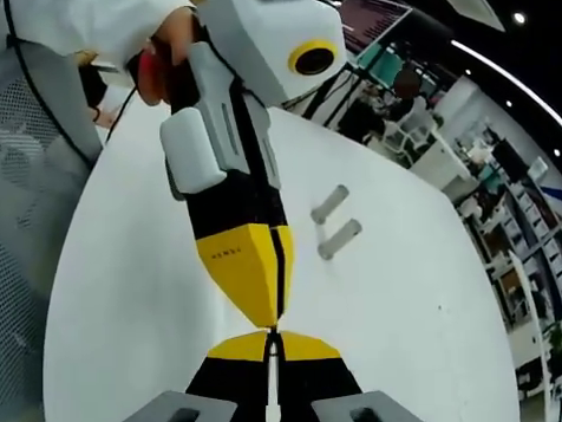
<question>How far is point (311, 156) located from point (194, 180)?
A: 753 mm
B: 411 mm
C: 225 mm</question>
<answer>B</answer>
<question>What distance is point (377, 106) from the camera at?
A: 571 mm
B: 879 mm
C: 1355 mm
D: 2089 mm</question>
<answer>D</answer>
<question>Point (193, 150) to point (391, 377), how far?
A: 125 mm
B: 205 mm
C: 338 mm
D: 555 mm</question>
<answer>C</answer>
